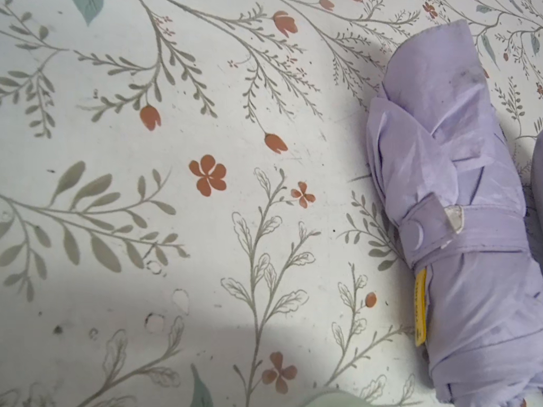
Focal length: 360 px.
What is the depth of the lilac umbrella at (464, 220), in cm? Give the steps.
Actual size: about 5.5 cm
Opposite edges: (401, 239), (524, 203)
Size in pixels = sqrt((524 - 401)^2 + (239 - 203)^2) = 128 px
Depth = focal length * actual size / size in pixels = 360 * 5.5 / 128 = 15.5 cm
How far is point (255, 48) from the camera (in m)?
0.17
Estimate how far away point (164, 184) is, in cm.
13.3
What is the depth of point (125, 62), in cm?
14.0
